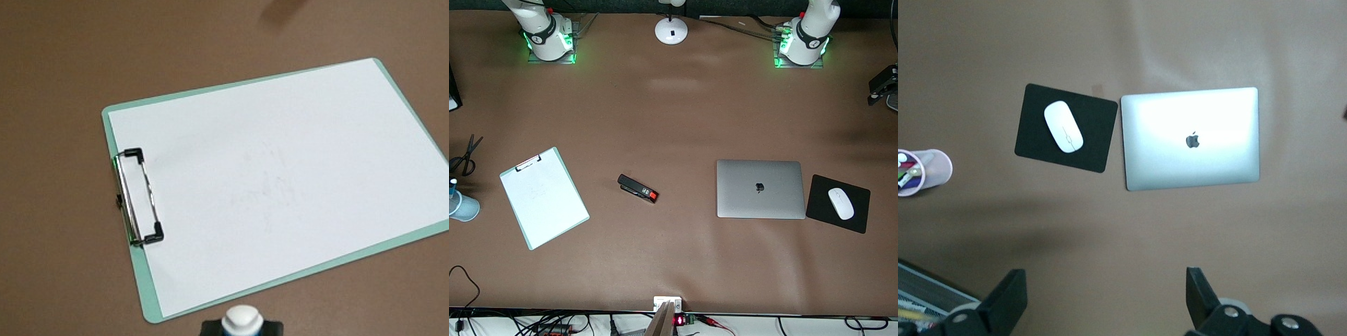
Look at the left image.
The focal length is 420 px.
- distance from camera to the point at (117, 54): 48 centimeters
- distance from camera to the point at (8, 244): 35 centimeters
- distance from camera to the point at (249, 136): 41 centimeters
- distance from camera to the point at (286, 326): 31 centimeters
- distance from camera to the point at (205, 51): 49 centimeters
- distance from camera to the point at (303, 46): 49 centimeters
